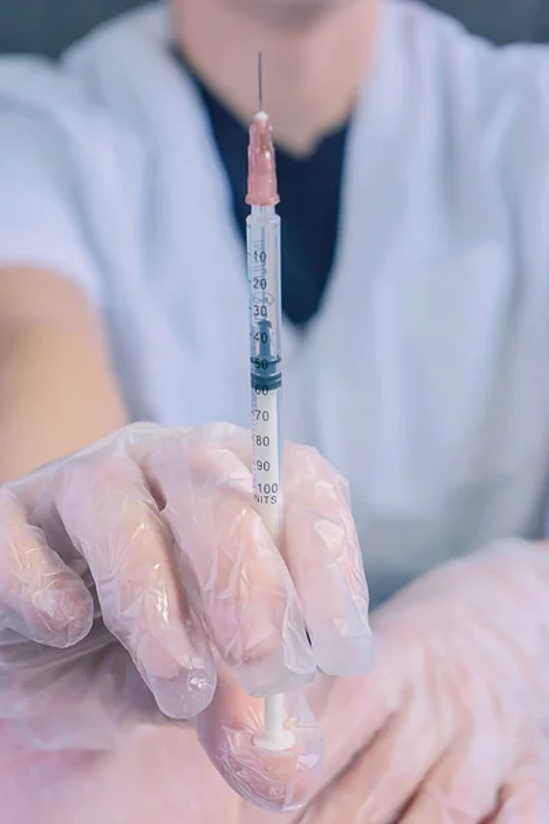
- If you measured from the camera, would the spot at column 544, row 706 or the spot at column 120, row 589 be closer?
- The nearer one is the spot at column 120, row 589.
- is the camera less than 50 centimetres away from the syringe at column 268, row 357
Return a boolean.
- true
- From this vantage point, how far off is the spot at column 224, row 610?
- Somewhere near 28.1 centimetres.
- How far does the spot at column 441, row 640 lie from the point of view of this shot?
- The spot at column 441, row 640 sits about 37.1 centimetres away.
